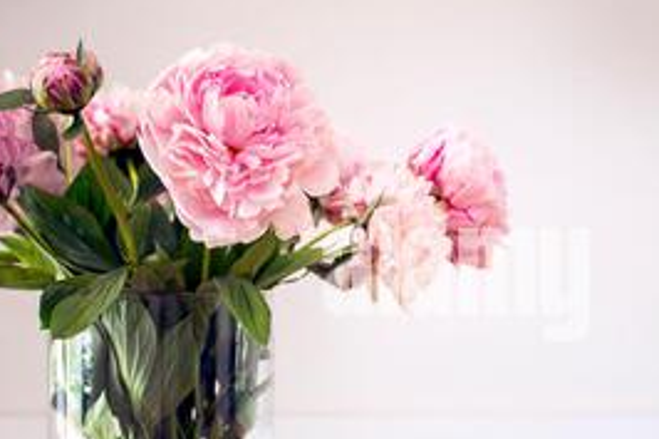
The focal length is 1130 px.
Question: Do you know how wide the green leaf @ (132, 345) is?
Answer: I'd say 3.0 cm.

Question: What's the minimum gripper opening that fits around the flower bud?
Answer: Something like 4.6 cm.

Question: To pick up the pink flower @ (236, 145), how wide is it across?
Answer: That'd be about 12.8 cm.

Question: I'm wondering how far the pink flower @ (236, 145) is from the flower bud @ (65, 83).
Answer: Looks like 12.2 cm.

